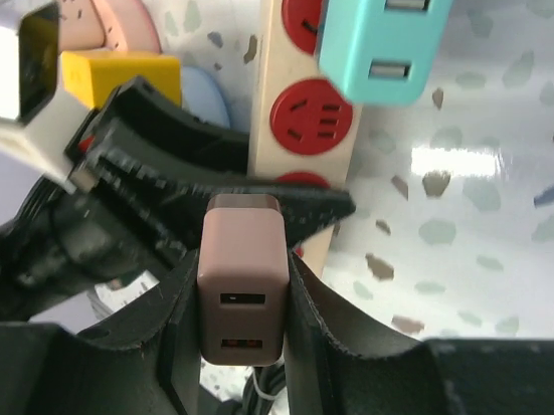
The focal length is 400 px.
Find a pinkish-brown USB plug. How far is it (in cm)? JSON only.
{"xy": [242, 276], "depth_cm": 10.4}
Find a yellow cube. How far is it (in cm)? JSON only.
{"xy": [93, 72], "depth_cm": 22.0}
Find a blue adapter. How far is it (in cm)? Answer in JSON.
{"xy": [385, 8], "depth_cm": 10.4}
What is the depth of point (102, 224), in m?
0.176
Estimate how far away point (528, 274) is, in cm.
17.3
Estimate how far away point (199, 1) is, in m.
0.263
